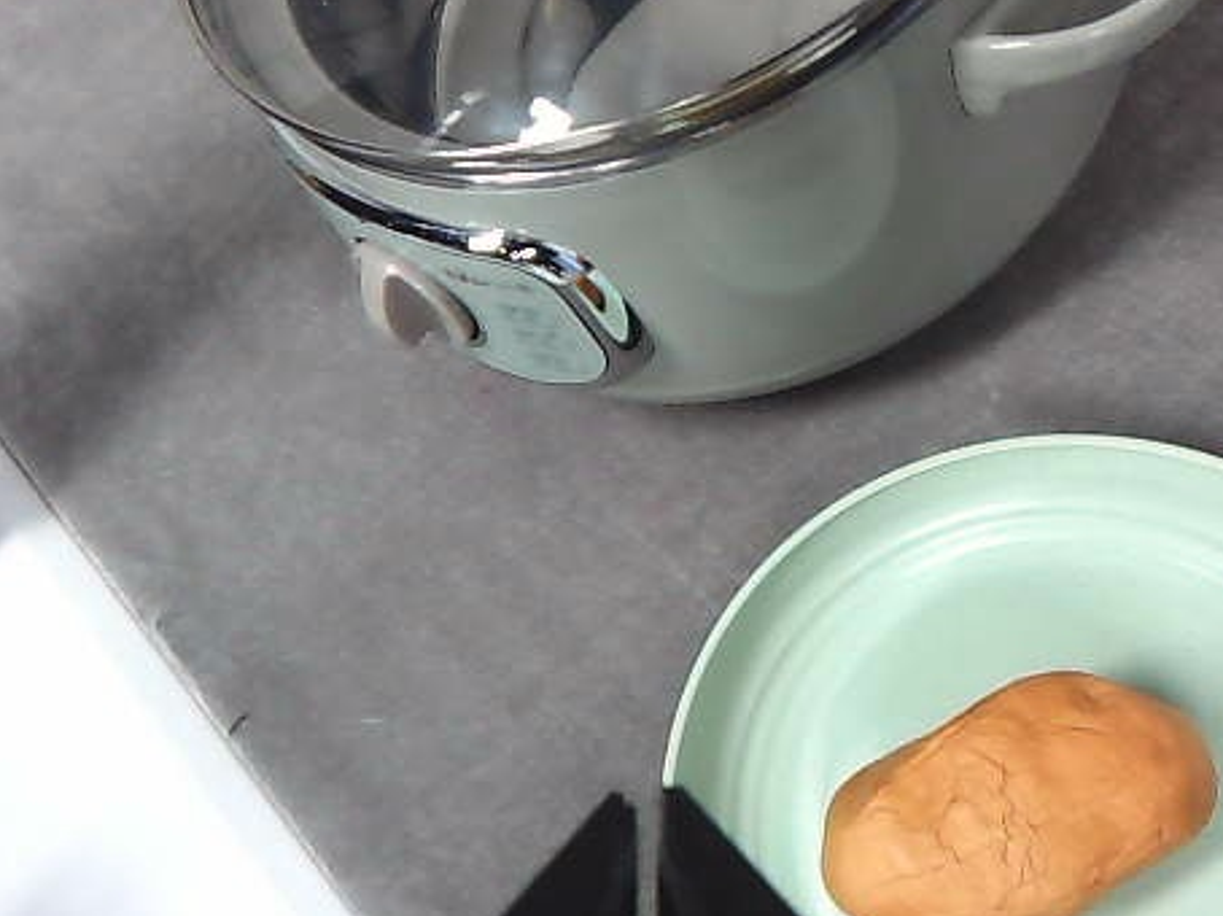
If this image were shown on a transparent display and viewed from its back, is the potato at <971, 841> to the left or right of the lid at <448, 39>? Left.
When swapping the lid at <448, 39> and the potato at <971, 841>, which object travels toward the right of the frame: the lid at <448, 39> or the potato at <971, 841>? The lid.
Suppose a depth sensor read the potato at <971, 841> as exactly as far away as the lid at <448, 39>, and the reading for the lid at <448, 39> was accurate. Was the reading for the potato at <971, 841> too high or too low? Too high.
